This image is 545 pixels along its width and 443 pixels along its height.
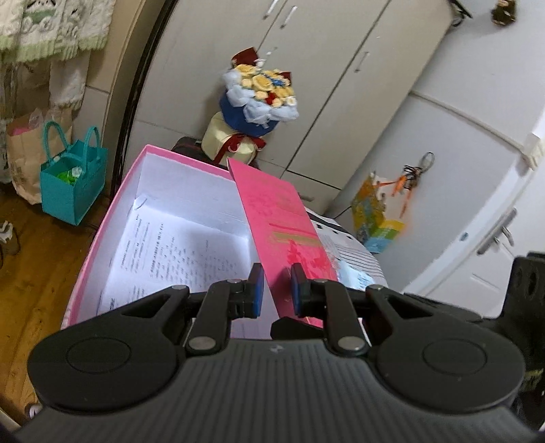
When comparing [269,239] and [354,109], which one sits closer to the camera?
[269,239]

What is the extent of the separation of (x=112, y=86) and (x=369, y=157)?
4.164 ft

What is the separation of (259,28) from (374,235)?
34.30 inches

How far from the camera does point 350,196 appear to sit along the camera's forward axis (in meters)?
1.271

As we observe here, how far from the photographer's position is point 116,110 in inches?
37.88

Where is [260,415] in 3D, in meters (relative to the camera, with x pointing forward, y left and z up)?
(0.036, 0.003, -0.038)

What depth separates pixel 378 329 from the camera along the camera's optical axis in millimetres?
73

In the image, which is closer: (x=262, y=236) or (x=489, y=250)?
(x=262, y=236)

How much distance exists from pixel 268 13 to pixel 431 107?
78.3 centimetres

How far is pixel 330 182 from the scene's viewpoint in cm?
127.4

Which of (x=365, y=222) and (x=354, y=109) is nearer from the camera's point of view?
(x=365, y=222)

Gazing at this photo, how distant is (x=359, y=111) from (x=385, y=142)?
225 millimetres

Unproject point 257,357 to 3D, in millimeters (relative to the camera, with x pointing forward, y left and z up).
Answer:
(53, 4, -35)

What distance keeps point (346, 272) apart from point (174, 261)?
307mm

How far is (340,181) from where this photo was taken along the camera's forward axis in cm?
127.6

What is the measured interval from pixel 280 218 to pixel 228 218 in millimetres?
203

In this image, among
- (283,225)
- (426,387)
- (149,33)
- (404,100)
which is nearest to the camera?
(426,387)

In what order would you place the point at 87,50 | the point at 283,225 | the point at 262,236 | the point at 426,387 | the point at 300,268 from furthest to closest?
the point at 87,50 > the point at 283,225 > the point at 262,236 > the point at 300,268 > the point at 426,387

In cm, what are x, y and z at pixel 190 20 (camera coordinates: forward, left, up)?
(67.3, 29.5, 66.4)

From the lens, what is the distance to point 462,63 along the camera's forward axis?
75.0 centimetres

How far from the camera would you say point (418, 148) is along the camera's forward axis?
93.7cm

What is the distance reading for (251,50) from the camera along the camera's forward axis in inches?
27.22

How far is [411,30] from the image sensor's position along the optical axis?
31.27 inches
